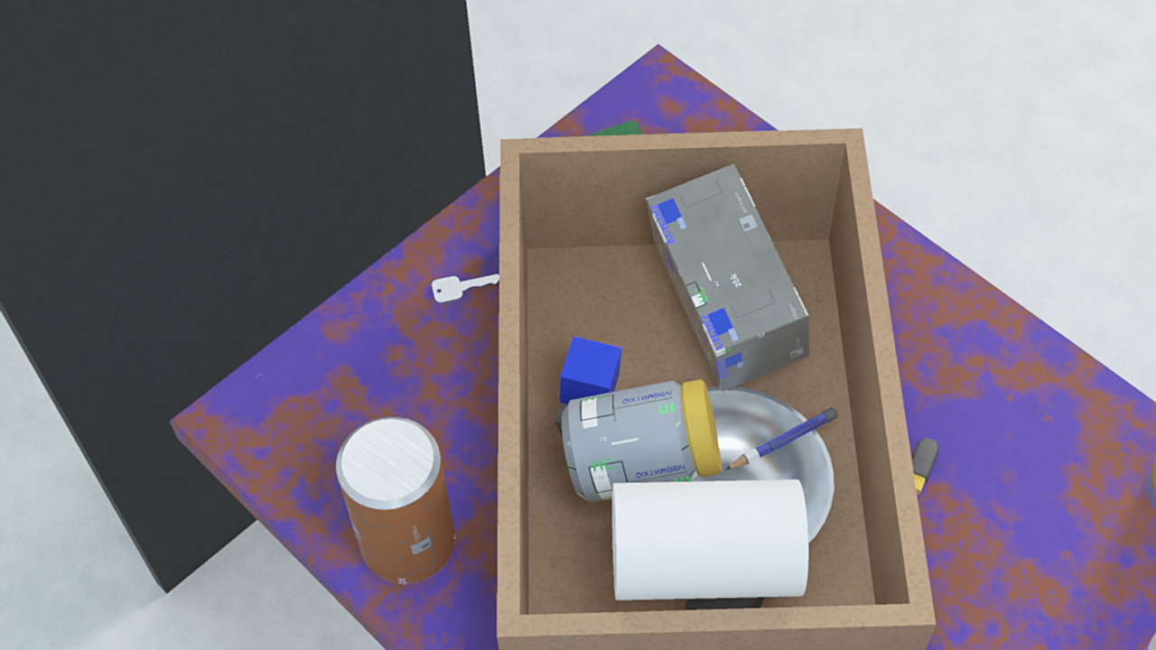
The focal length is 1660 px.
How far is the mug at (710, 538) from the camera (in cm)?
96.7
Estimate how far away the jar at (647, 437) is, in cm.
105.2
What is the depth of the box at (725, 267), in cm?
115.8
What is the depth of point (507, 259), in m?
1.132
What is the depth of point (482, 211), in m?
1.304
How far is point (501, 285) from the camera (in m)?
1.120
